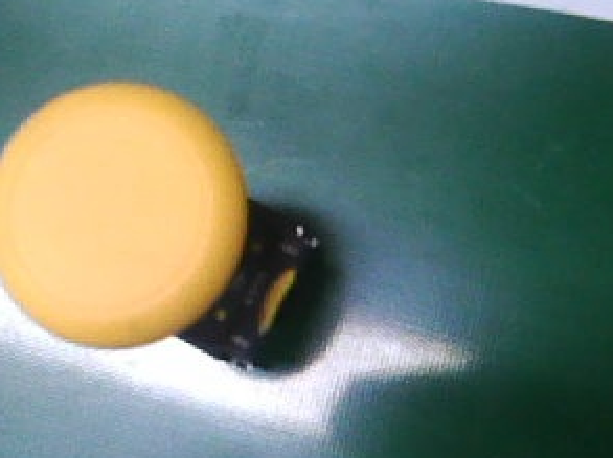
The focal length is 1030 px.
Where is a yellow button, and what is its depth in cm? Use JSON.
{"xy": [114, 212], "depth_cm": 14.2}
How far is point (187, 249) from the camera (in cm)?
14.0
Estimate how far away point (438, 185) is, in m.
0.212
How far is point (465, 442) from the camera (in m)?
0.205
